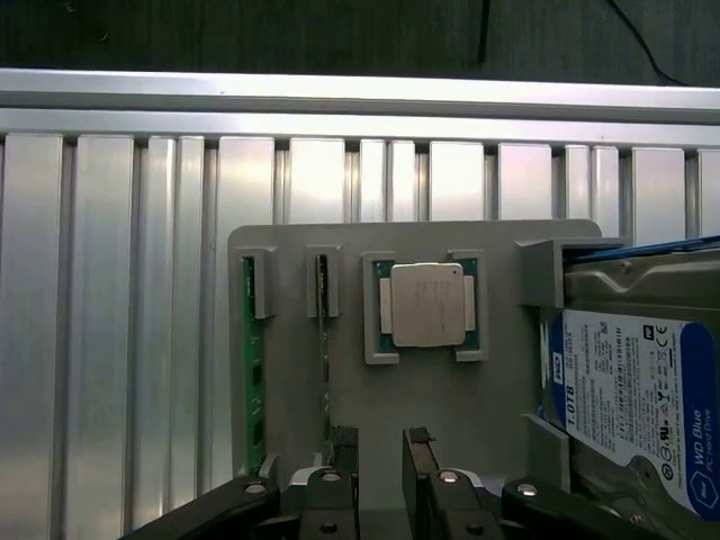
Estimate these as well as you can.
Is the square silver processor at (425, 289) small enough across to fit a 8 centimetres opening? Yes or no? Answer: Yes
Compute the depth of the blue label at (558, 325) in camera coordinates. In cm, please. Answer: 21.6 centimetres
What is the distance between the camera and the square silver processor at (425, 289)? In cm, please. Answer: 22.9 centimetres
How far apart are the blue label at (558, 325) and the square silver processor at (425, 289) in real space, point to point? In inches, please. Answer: 2.6 inches
